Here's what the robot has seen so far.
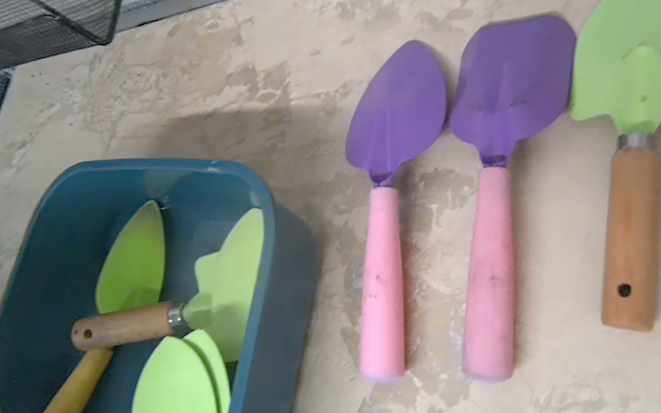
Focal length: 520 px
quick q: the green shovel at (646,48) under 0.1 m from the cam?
No.
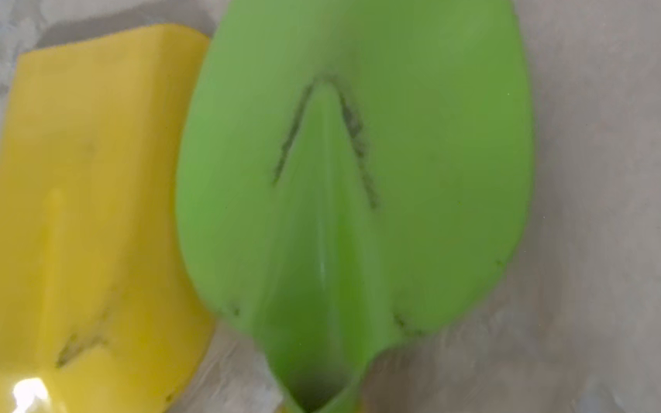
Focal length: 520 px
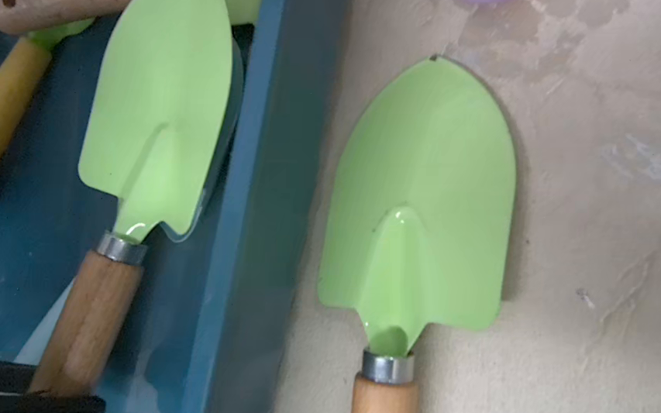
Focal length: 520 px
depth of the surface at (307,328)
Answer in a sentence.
The surface at (307,328) sits about 0.217 m away.
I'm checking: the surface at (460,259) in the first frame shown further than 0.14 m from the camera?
Yes.
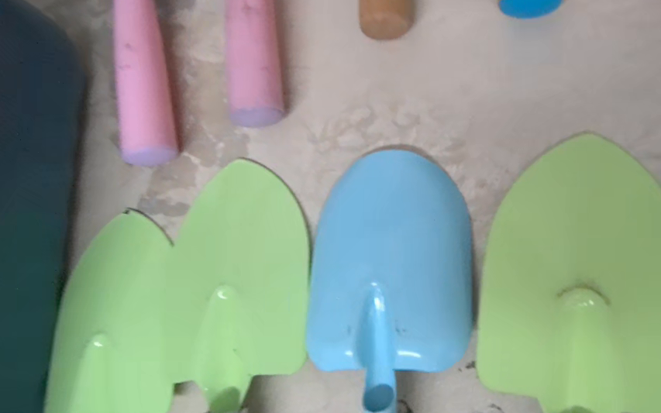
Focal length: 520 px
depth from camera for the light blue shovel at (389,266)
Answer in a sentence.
That's 0.203 m.
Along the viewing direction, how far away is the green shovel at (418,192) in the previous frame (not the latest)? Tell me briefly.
0.189 m from the camera.
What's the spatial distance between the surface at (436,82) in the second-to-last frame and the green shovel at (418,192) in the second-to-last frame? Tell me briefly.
Straight line: 0.044 m.
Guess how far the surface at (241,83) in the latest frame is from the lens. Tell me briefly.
0.240 m or so.
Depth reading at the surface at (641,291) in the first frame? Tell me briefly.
Maybe 0.221 m.
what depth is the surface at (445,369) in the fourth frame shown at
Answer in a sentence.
The camera is 0.191 m from the surface at (445,369) in the fourth frame shown.
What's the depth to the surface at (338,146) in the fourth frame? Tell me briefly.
About 0.243 m.
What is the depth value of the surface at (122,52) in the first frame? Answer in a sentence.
The surface at (122,52) in the first frame sits about 0.581 m away.
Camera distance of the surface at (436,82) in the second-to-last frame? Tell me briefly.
About 0.201 m.
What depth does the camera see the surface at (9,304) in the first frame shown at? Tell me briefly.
0.414 m or so.
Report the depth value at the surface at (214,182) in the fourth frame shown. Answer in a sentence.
I'd estimate 0.264 m.
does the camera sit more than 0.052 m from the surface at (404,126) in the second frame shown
Yes.
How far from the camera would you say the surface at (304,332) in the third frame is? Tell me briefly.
0.218 m or so.
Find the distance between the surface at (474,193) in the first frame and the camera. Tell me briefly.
Looks like 0.303 m.
